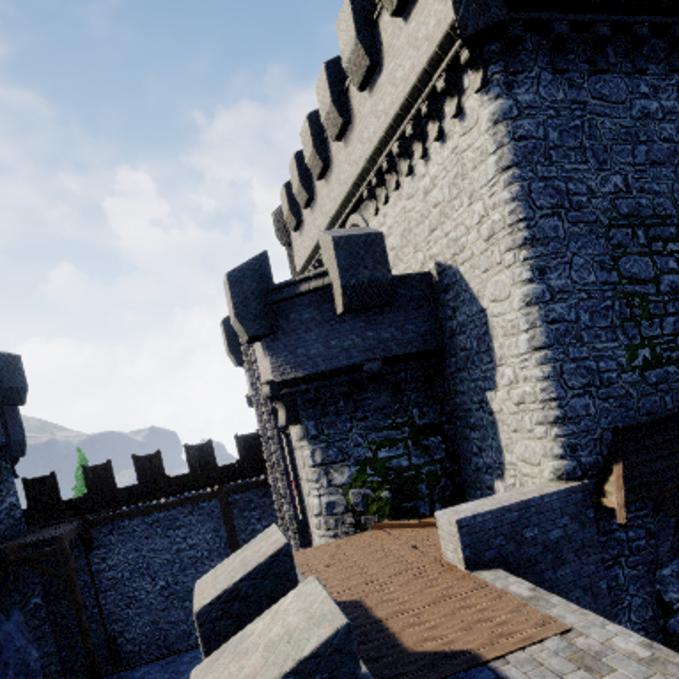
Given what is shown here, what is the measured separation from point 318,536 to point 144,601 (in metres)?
10.1

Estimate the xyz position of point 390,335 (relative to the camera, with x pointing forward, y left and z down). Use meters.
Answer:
(14.99, -1.41, -0.02)

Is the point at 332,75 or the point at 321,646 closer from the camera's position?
the point at 321,646

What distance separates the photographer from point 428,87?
535 inches

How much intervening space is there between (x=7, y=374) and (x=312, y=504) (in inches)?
467

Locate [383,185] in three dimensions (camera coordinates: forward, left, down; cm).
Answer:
(1769, -143, -442)

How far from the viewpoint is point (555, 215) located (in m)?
11.5

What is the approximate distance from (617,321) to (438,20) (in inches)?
282

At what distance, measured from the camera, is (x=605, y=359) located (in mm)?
11270

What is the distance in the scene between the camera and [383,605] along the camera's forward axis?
29.5 ft

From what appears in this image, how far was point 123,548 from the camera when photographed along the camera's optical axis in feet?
73.0

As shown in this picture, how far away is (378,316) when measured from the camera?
49.2ft

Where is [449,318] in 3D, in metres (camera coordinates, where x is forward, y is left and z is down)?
(14.82, -2.93, -0.48)

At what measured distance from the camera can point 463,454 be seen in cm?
1511

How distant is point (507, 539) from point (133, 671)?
1505 centimetres

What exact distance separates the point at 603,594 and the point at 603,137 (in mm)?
9396

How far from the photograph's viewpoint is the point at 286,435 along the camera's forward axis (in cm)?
1826

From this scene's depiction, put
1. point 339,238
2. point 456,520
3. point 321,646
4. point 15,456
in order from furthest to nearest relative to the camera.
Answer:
point 15,456 > point 339,238 > point 456,520 > point 321,646

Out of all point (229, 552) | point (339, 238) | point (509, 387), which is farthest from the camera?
point (229, 552)

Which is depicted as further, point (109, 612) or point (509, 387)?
point (109, 612)

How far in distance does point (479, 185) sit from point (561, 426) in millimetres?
5419

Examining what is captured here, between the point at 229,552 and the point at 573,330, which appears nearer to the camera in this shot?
the point at 573,330

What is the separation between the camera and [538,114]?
11678 mm
